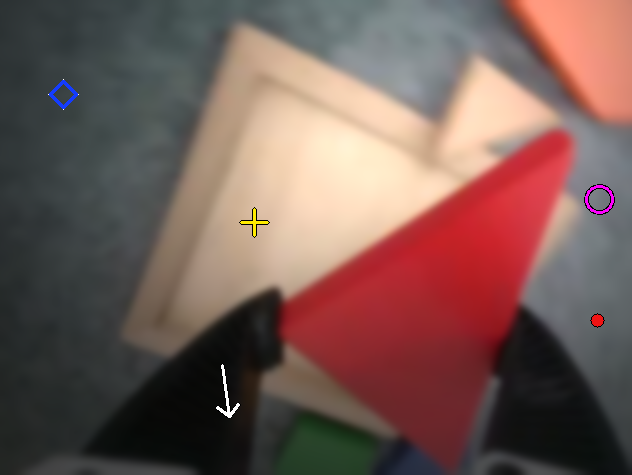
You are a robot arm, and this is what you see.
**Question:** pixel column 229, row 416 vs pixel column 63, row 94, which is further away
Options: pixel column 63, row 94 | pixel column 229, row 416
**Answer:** pixel column 63, row 94

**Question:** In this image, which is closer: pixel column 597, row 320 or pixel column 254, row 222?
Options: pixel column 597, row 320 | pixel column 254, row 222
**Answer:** pixel column 254, row 222

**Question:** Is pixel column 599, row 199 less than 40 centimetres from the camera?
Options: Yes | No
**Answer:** Yes

